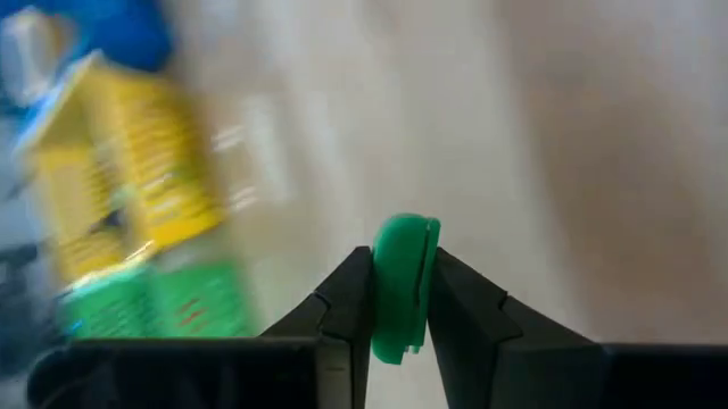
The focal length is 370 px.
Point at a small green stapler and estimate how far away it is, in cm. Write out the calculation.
Pixel: (400, 283)
Opposite edges: (388, 362), (410, 214)
Apparent size = √((410 - 388)² + (362 - 214)²) = 150 px
Real size ≈ 3.8 cm
Distance from the camera = focal length × real size / apparent size = 370 × 3.8 / 150 = 9.4 cm
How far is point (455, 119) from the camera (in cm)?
13.8
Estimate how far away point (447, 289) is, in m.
0.079
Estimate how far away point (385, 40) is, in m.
0.150
